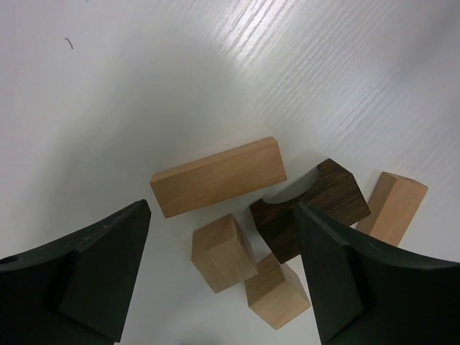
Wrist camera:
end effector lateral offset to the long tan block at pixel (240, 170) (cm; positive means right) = 1.1
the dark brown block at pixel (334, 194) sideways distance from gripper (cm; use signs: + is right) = 6.3
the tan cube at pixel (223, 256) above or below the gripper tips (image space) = below
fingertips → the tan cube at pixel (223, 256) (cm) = 3.0
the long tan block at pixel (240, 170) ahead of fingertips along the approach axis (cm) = 2.1
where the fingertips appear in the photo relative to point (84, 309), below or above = above
